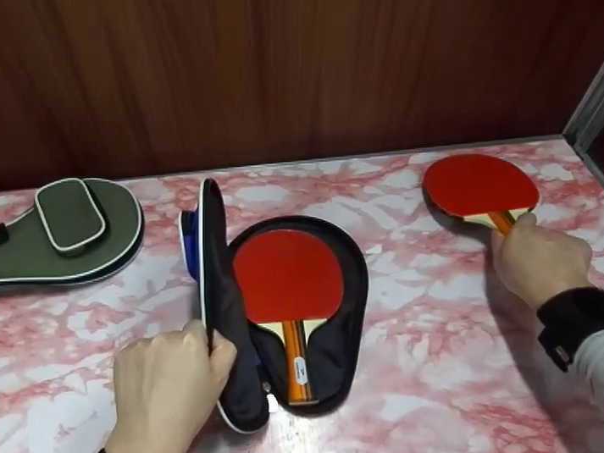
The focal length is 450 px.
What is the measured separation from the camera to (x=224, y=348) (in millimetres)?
428

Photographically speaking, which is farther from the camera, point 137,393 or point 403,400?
point 403,400

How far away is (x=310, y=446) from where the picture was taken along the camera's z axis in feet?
1.57

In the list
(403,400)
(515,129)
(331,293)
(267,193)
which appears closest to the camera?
(403,400)

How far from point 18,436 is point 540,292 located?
592mm

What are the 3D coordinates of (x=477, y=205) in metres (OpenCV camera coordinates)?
(0.247, -0.029, 0.663)

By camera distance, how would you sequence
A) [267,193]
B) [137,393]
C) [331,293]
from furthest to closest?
[267,193]
[331,293]
[137,393]

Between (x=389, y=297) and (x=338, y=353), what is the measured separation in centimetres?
11.1

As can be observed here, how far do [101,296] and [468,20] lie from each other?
65.3 centimetres

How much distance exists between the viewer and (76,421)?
19.02 inches

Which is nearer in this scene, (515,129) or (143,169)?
(143,169)

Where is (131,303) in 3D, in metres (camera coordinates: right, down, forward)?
(-0.233, 0.105, 0.584)

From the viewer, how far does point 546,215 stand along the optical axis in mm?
705

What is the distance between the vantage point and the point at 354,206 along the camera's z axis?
709 millimetres

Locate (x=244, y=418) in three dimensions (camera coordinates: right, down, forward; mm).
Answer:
(-60, 200, 453)

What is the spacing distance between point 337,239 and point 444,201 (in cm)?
16.7

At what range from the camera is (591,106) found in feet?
2.65

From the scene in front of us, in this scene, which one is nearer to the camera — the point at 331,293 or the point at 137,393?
the point at 137,393

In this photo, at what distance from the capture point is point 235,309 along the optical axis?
49.8 cm

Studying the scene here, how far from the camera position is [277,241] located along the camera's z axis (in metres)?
0.64

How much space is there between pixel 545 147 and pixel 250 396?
0.66 m

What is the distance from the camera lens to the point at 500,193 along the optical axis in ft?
2.22

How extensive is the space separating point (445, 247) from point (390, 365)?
205 millimetres
